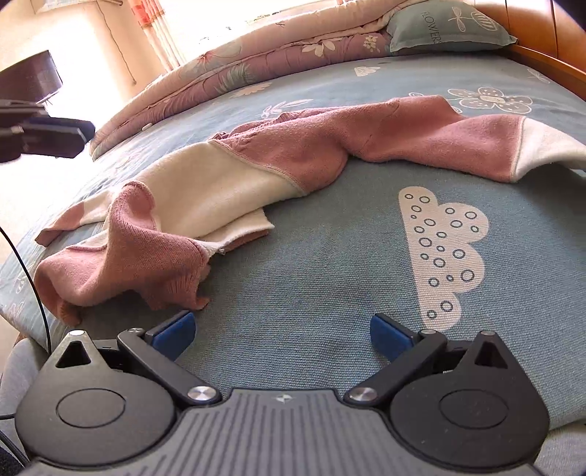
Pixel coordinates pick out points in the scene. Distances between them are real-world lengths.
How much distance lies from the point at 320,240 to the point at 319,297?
0.051 m

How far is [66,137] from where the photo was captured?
14.3cm

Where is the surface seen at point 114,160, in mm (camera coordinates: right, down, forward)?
(-617, -332, 818)

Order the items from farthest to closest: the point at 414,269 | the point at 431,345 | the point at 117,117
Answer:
1. the point at 117,117
2. the point at 414,269
3. the point at 431,345

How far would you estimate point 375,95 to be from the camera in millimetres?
410

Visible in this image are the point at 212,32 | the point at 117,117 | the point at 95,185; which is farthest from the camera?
the point at 212,32

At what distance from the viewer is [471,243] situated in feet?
0.512

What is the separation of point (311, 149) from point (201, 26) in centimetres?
287.0

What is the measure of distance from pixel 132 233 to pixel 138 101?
4.205 ft

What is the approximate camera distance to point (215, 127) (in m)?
0.565

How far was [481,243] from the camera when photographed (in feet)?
0.500

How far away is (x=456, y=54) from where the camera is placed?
53.5 centimetres

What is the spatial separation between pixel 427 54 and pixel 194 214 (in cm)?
86.2

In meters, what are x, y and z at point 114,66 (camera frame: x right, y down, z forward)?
(-1.633, -1.792, 1.784)

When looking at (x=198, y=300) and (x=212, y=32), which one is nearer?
(x=198, y=300)

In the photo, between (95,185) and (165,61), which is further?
(165,61)

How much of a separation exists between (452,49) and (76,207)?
43.75 inches

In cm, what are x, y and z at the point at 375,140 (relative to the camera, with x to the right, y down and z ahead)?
(9.3, -11.3, 25.0)

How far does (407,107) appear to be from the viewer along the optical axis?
247 millimetres

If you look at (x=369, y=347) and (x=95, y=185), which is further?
(x=95, y=185)

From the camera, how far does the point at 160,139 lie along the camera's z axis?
27.92 inches

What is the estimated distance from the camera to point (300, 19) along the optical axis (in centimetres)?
69.9

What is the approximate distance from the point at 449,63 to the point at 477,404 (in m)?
0.781
